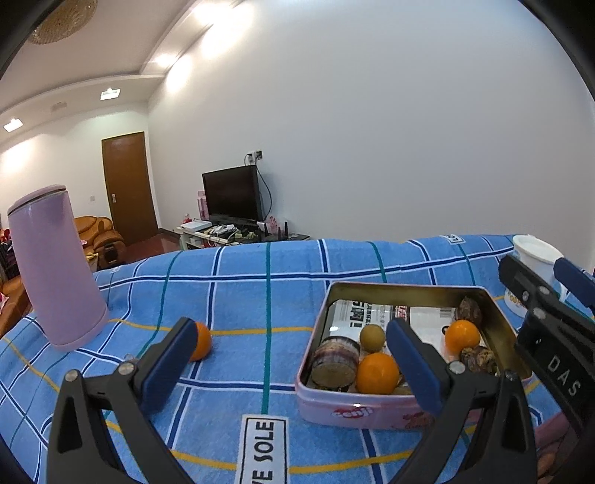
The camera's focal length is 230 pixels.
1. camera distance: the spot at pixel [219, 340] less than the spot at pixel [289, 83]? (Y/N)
Y
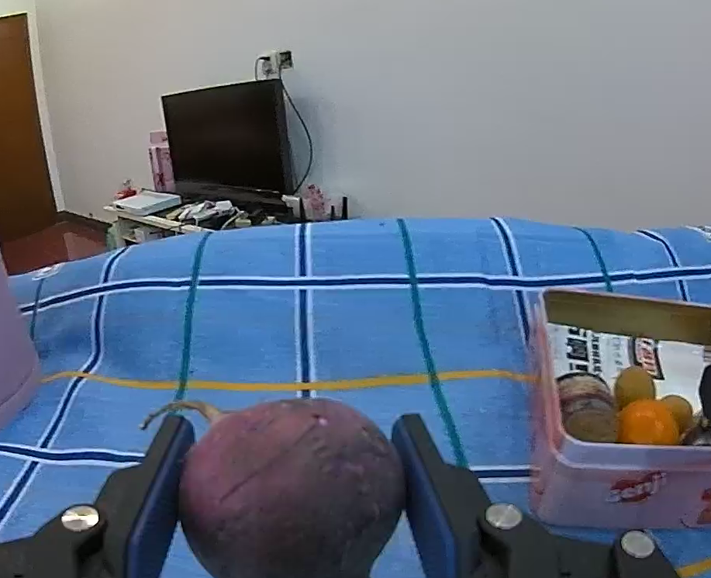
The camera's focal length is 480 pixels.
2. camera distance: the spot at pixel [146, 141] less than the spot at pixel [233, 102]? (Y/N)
N
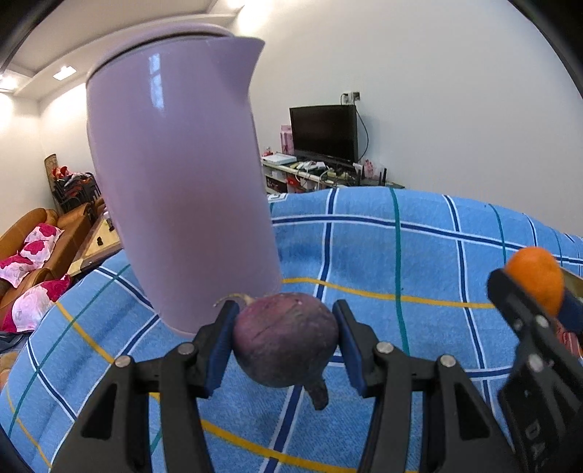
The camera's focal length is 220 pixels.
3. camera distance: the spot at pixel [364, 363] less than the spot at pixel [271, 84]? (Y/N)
Y
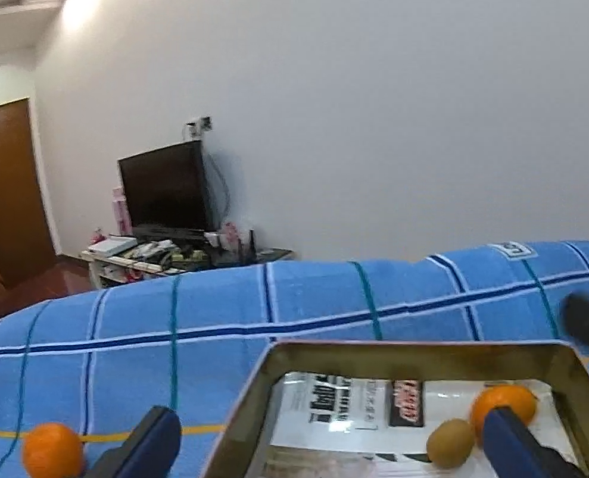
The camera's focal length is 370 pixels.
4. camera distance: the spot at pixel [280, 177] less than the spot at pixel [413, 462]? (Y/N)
N
